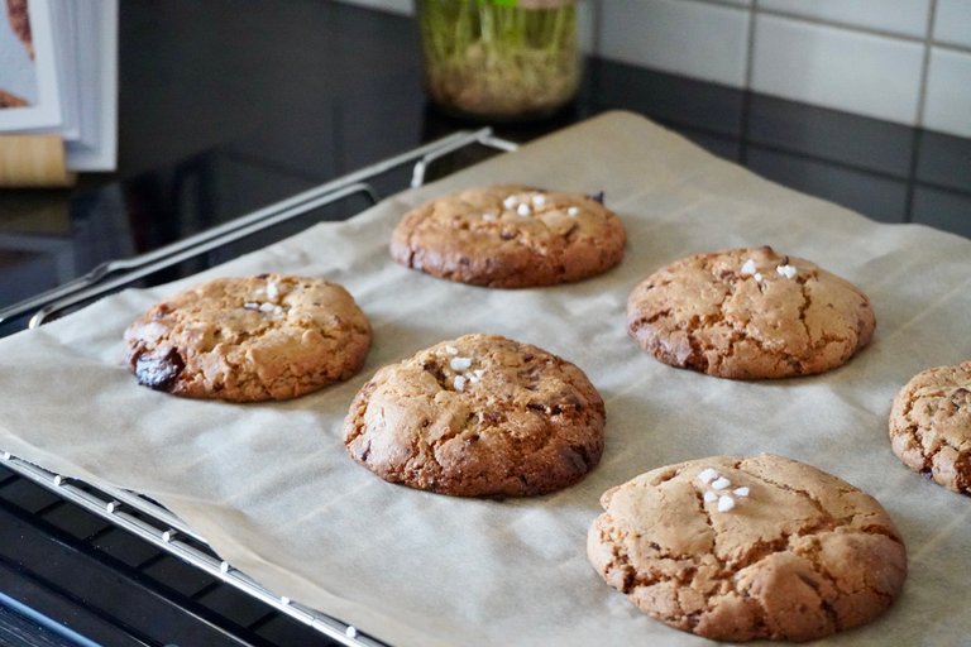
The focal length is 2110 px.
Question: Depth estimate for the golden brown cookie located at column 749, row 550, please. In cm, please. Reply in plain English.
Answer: The golden brown cookie located at column 749, row 550 sits about 68.9 cm away.

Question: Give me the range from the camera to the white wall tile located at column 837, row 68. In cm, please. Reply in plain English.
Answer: About 101.9 cm.

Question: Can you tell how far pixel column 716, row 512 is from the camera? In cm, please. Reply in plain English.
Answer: Roughly 70.2 cm.

